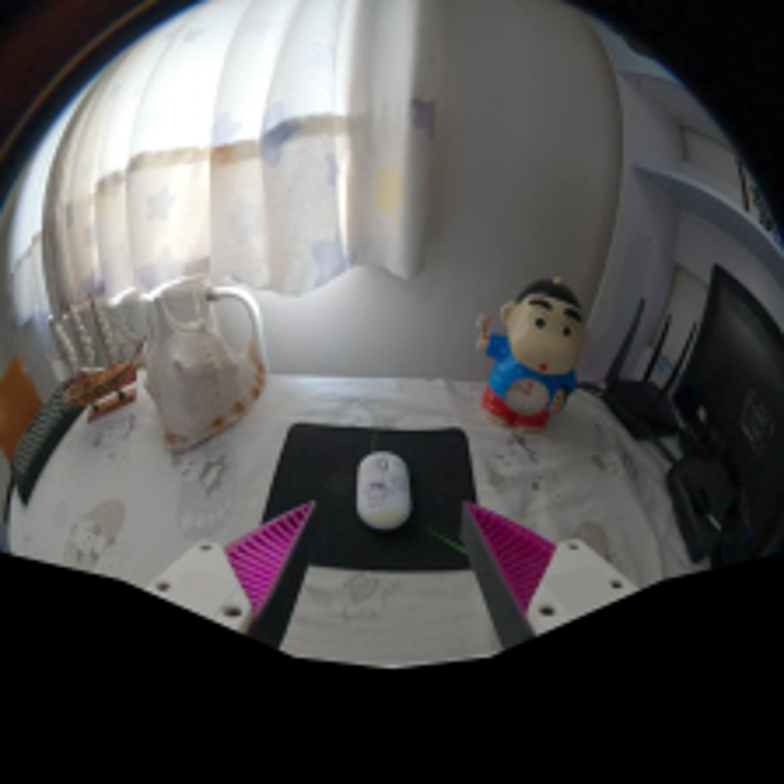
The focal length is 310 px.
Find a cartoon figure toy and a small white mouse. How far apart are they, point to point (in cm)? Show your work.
Cartoon figure toy: at (533, 379), depth ≈ 39.2 cm
Small white mouse: at (383, 477), depth ≈ 33.6 cm
Gap across the image ≈ 23.4 cm
Depth gap = 39.2 - 33.6 = 5.6 cm
Total distance = √(gap across the image² + depth gap²) = √(23.4² + 5.6²) = 24.1 cm
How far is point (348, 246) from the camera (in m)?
0.561
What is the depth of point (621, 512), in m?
0.326
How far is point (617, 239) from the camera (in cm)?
50.7
